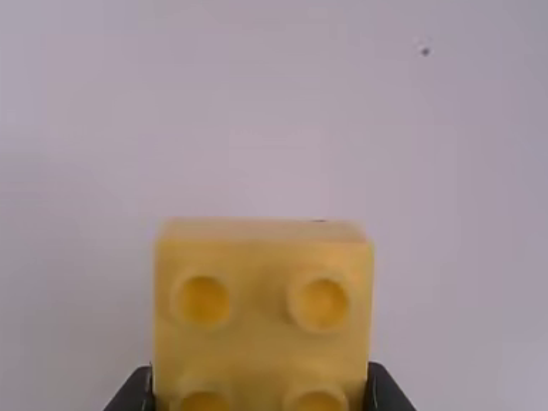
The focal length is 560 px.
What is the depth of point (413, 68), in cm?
17.6
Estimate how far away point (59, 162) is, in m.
0.159
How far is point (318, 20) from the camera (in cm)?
17.4
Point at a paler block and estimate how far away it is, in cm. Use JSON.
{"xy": [262, 317], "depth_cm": 7.8}
